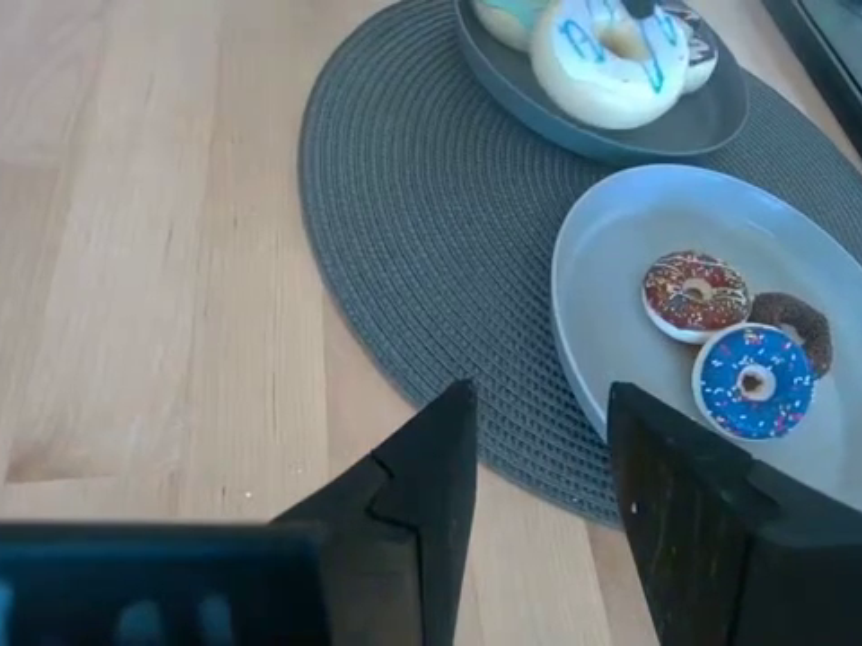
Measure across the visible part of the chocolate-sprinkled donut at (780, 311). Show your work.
Actual size ≈ 4.3 cm
Edge pixels: (758, 294), (832, 354)
Size in the image = √((832 - 758)² + (354 - 294)²) = 95 px
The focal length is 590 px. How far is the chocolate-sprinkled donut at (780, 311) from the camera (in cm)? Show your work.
Depth = focal length × actual size / size in the image = 590 × 4.3 / 95 = 26.7 cm
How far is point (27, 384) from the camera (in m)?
0.188
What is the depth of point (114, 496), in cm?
17.9
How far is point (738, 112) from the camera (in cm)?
36.8
